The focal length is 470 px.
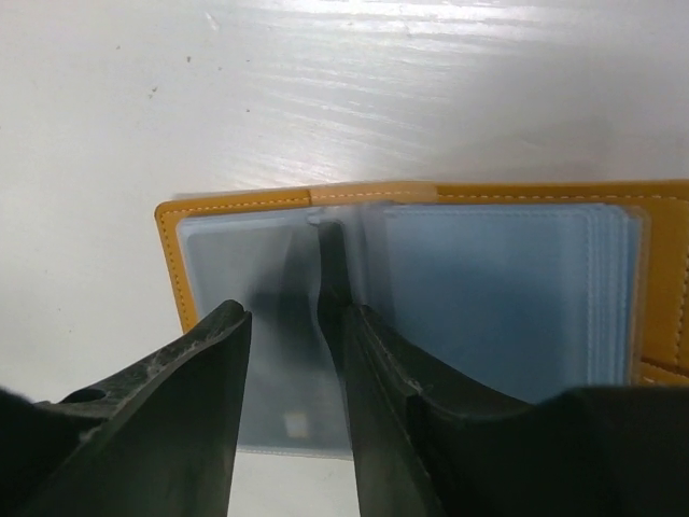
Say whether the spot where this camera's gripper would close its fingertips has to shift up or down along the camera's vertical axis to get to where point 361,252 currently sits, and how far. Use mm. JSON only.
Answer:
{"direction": "up", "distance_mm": 19}

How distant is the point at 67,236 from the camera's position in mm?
188

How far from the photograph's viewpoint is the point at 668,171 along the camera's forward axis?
123 mm

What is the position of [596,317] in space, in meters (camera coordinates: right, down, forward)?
(0.069, 0.016, 0.133)

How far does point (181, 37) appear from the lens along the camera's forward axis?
0.476ft

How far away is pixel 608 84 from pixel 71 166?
182 mm

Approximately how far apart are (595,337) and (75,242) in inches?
7.62

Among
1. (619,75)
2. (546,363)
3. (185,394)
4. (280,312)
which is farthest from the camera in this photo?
(280,312)

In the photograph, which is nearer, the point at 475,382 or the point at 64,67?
the point at 475,382

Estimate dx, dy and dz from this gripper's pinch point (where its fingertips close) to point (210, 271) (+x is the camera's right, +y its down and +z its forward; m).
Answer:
(-0.032, -0.013, 0.016)

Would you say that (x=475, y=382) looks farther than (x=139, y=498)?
Yes

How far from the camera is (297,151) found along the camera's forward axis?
5.81 inches

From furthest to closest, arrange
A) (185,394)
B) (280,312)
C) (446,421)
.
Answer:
1. (280,312)
2. (185,394)
3. (446,421)

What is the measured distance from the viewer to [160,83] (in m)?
0.153

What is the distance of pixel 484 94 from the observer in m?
0.128

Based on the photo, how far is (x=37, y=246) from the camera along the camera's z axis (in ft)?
0.640

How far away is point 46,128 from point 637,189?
0.660 ft

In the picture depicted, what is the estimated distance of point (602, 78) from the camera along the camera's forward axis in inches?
4.72

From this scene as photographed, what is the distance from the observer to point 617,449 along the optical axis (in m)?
0.033

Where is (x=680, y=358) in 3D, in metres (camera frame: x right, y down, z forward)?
(0.091, 0.027, 0.134)

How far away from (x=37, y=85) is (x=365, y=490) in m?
0.181

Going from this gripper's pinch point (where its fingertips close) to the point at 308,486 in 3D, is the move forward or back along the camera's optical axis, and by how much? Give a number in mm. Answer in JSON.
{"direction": "forward", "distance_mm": 49}

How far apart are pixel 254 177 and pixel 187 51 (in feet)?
0.150

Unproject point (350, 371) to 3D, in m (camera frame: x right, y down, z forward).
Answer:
(0.001, 0.032, 0.132)

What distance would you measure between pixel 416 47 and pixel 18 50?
149 millimetres

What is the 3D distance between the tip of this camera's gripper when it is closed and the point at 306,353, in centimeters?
2.3
